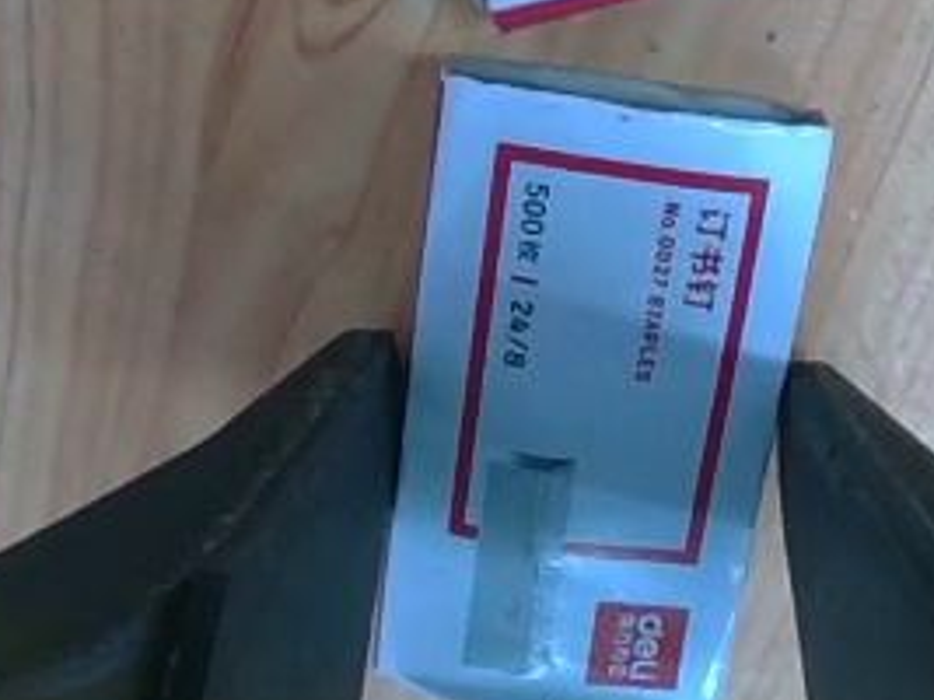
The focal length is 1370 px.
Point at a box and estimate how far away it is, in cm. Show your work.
Location: (617, 225)
Endpoints: (415, 378), (773, 421)
Apparent size = √((773 − 415)² + (421 − 378)²) = 361 px
True size ≈ 3.6 cm
Depth = focal length × true size ÷ apparent size = 1370 × 3.6 ÷ 361 = 13.7 cm
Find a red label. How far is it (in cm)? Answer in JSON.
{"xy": [631, 638], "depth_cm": 14.6}
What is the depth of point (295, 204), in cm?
14.7
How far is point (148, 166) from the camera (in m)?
0.146
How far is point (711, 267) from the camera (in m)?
0.134
